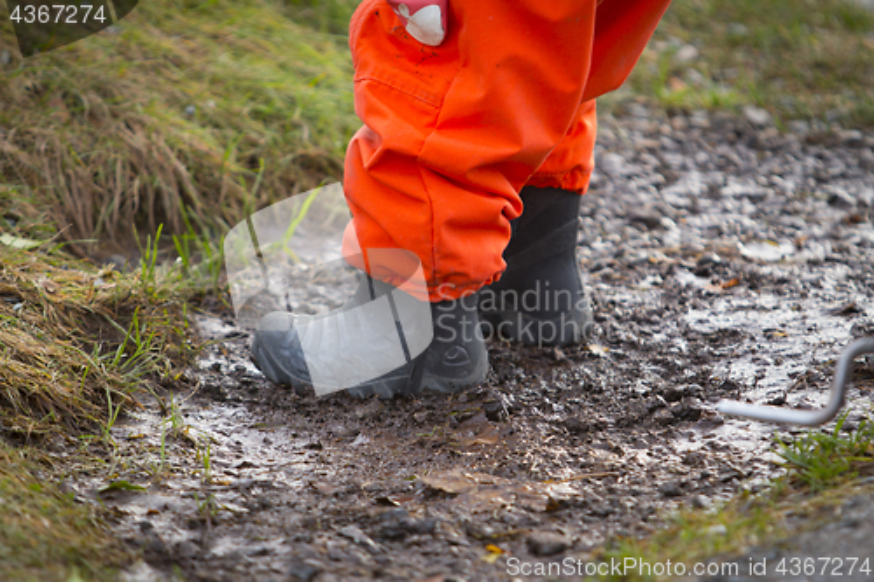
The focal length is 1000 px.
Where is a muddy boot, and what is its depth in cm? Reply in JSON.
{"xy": [376, 345], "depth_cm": 78.9}
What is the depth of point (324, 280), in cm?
99.6
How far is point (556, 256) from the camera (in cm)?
86.8
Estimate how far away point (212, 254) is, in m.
0.969
